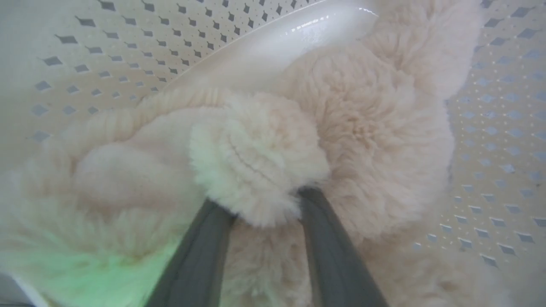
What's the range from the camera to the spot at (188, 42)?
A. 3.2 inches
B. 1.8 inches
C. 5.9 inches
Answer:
C. 5.9 inches
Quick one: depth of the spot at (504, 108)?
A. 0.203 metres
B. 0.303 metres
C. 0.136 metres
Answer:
C. 0.136 metres
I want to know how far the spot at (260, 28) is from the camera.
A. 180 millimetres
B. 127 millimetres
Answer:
A. 180 millimetres
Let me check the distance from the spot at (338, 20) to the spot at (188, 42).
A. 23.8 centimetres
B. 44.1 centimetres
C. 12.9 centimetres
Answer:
C. 12.9 centimetres
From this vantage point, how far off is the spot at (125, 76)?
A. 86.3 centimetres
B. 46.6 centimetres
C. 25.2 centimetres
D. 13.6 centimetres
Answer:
D. 13.6 centimetres
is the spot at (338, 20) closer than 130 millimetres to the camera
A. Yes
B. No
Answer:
B. No
